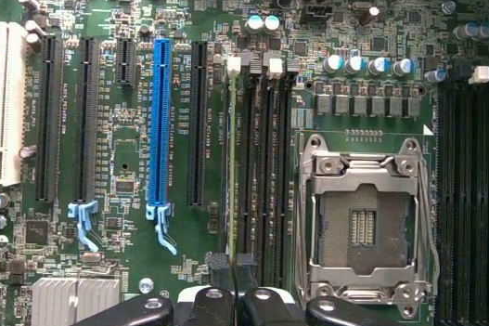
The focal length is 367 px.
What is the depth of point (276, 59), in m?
0.191
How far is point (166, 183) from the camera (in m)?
0.205
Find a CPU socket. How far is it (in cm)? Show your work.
Position in the image: (362, 222)
Edge pixels: (296, 226), (426, 226)
Size in pixels = 426 - 296 = 130 px
Actual size ≈ 7.6 cm
Distance = focal length * actual size / size in pixels = 367 * 7.6 / 130 = 21.5 cm
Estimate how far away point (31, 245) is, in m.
0.201
